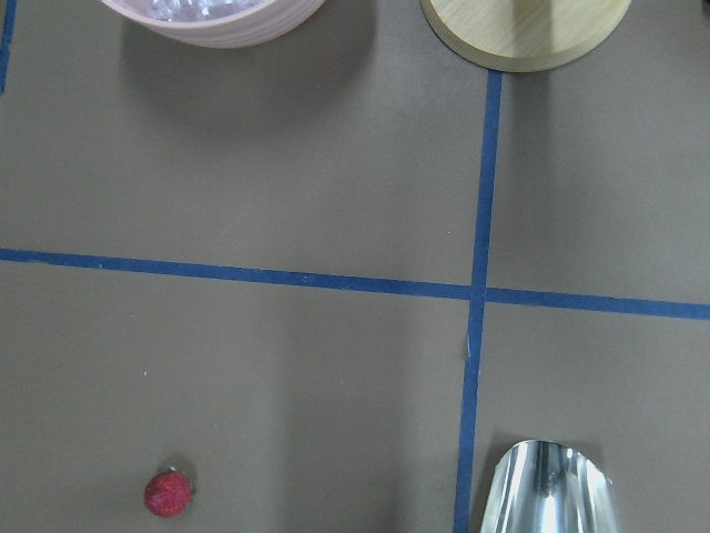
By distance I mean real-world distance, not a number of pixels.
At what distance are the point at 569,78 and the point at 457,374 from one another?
218 millimetres

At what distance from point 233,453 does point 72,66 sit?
13.02 inches

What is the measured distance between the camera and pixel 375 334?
1.189 feet

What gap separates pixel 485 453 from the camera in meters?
0.346

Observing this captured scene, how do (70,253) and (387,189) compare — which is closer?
(387,189)

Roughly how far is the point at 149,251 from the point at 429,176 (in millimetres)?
219

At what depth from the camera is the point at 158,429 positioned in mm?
383

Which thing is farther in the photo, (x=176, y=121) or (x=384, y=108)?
(x=176, y=121)

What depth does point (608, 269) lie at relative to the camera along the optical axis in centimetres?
34.1

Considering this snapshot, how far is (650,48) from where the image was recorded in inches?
13.58

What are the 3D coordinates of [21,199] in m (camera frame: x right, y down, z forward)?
(-0.270, -0.053, 0.412)

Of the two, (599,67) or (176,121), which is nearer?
(599,67)

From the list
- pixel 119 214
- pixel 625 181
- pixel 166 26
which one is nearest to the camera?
pixel 166 26

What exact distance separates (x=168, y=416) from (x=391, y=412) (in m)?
0.167

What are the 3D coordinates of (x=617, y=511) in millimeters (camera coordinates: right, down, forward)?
(169, 160, 331)

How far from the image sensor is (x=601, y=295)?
0.341 meters

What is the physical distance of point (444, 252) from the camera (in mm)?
358

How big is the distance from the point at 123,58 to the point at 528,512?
441mm

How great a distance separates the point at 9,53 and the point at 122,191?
160 mm

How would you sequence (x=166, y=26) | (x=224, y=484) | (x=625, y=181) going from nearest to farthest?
(x=166, y=26) < (x=625, y=181) < (x=224, y=484)

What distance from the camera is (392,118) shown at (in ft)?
1.212

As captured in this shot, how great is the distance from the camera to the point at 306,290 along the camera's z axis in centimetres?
37.2

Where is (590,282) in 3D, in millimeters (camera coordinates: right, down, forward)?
(156, 12, 342)
